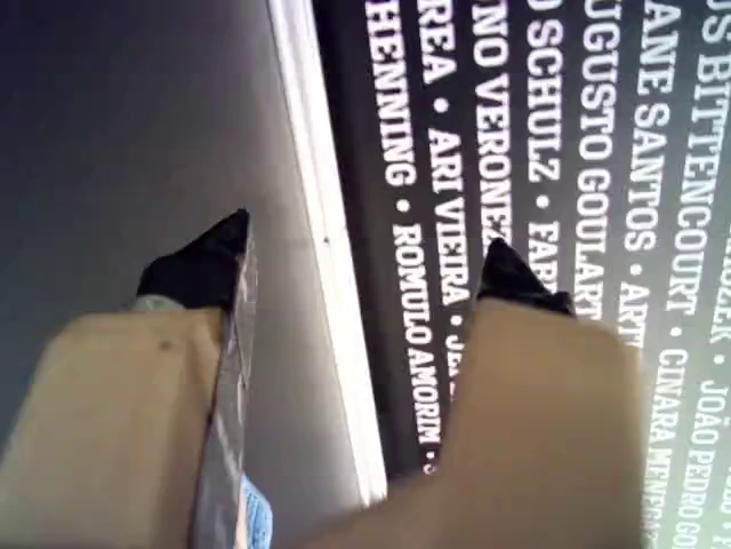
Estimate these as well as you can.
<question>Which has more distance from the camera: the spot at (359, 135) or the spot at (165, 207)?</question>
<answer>the spot at (359, 135)</answer>
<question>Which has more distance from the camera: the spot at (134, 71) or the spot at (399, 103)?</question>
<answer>the spot at (399, 103)</answer>
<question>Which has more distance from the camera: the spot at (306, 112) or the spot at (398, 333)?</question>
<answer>the spot at (398, 333)</answer>
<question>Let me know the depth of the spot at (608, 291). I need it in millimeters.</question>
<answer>roughly 585 mm</answer>
